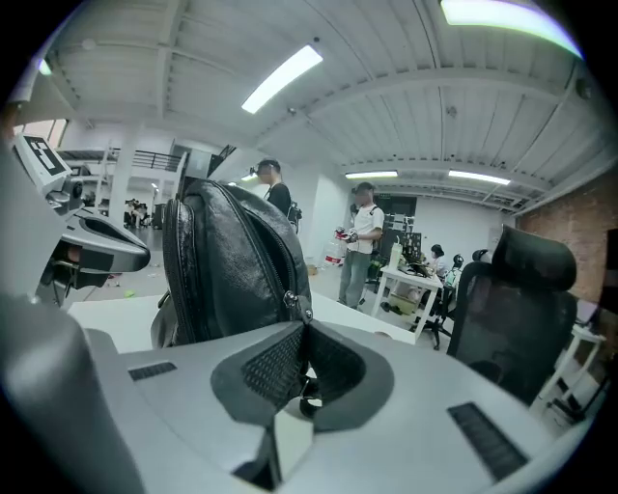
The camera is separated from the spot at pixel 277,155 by 3.3 m.
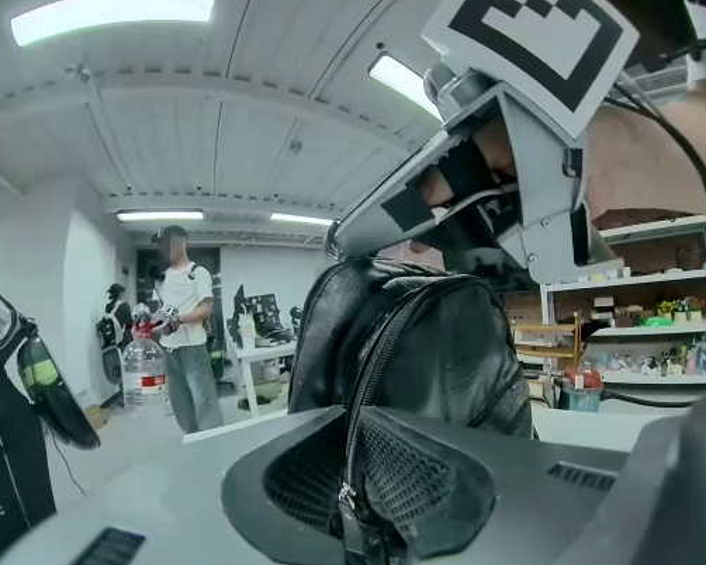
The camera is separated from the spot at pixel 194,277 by 1.3 m.
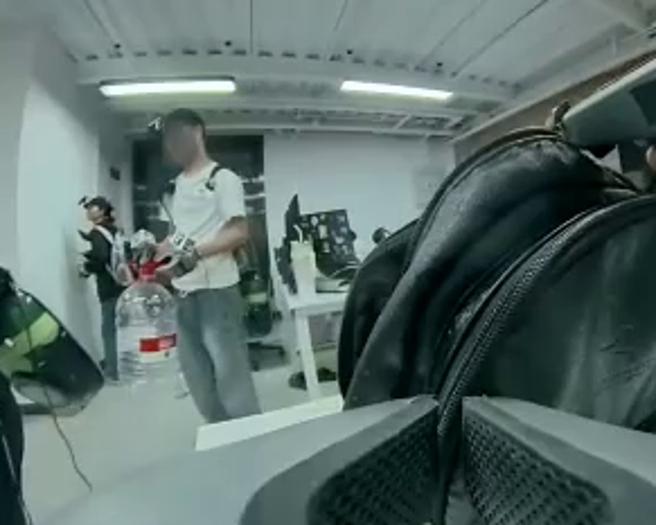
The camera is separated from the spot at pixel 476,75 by 3.4 m.
